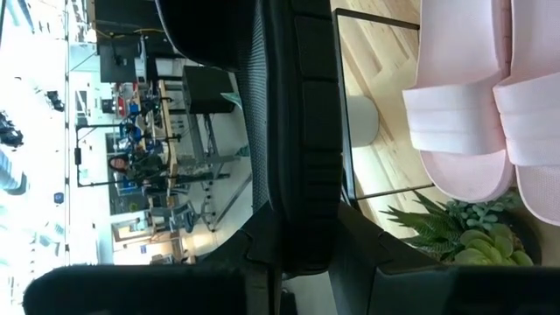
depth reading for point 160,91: 12.5 ft
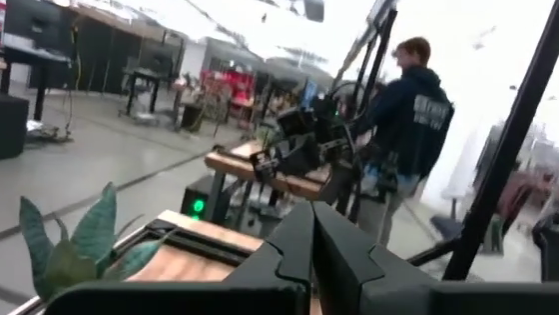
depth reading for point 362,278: 0.2 ft
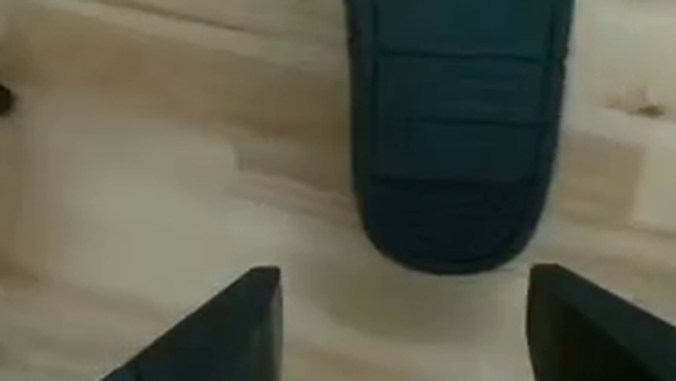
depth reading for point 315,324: 1.1 ft
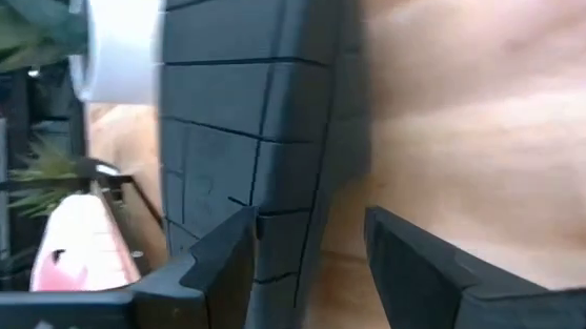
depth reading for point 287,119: 0.4 ft
